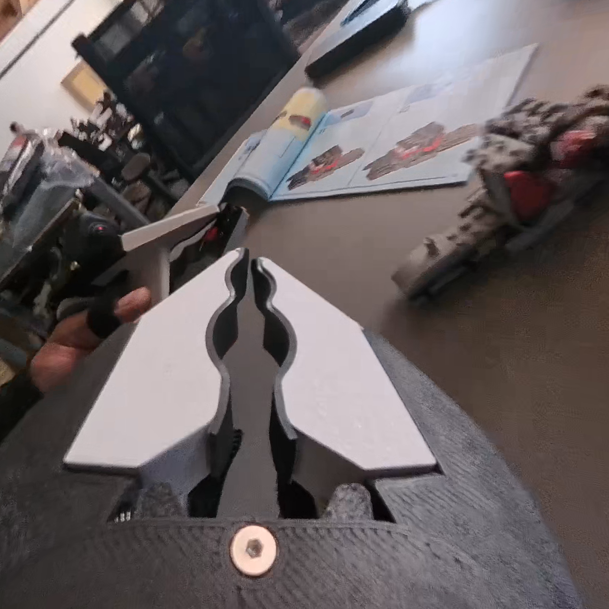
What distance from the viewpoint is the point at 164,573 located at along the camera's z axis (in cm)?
4.7

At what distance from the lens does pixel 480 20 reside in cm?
33.8

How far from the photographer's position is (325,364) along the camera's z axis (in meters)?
0.088

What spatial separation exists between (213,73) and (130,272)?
915 mm

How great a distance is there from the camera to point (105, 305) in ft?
0.698

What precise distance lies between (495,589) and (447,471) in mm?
19

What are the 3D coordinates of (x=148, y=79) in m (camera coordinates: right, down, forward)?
(-0.374, -0.535, 0.828)

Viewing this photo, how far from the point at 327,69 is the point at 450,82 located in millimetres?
230

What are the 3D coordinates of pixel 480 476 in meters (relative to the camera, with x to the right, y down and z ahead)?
(0.029, 0.029, 0.070)

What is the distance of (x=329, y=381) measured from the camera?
83 mm

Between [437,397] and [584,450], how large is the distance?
0.303ft

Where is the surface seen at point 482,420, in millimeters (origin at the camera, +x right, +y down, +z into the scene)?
(69, 45, 164)

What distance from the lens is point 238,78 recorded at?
0.983 m

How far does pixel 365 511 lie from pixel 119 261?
0.693 ft

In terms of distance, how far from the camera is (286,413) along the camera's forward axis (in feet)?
0.245

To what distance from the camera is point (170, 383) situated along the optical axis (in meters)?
0.077

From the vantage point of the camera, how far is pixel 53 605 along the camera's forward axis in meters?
0.043

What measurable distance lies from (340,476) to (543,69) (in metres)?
0.300
